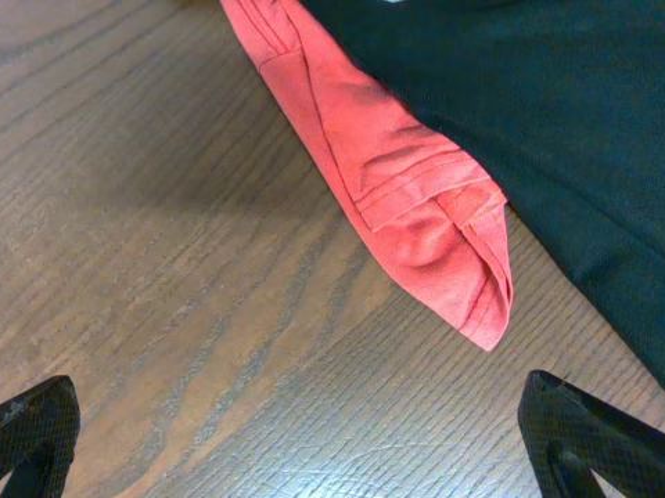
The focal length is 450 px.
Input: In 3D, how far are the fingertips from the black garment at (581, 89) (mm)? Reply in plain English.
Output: The black garment at (581, 89) sits 228 mm from the gripper's fingertips.
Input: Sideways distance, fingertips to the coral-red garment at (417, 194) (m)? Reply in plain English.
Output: In the left-right direction, the coral-red garment at (417, 194) is displaced from the claw by 0.057 m right.
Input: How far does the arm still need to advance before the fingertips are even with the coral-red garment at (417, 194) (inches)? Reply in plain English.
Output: The coral-red garment at (417, 194) lies ahead of the gripper tips, along the gripper axis, by 5.2 in.
